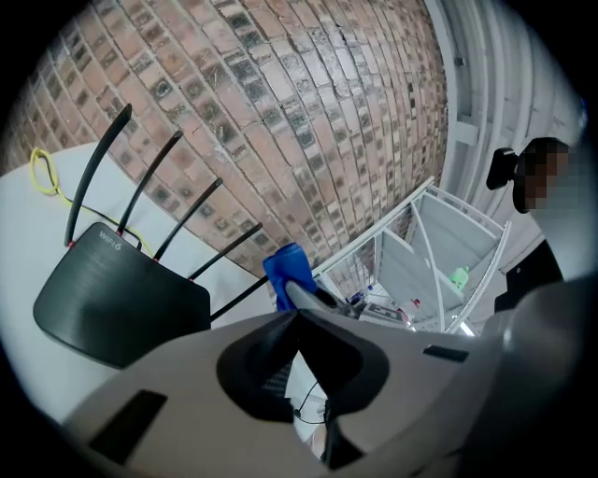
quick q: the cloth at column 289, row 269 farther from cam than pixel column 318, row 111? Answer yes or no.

No

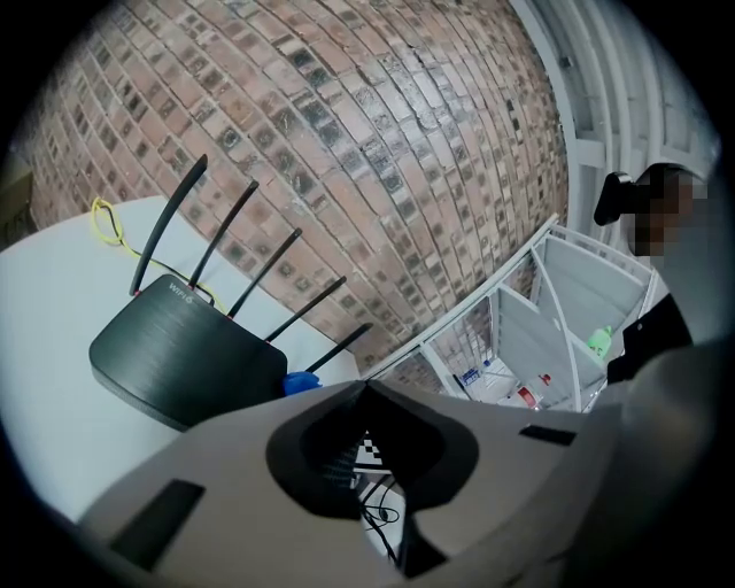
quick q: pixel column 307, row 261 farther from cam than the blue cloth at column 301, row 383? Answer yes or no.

Yes

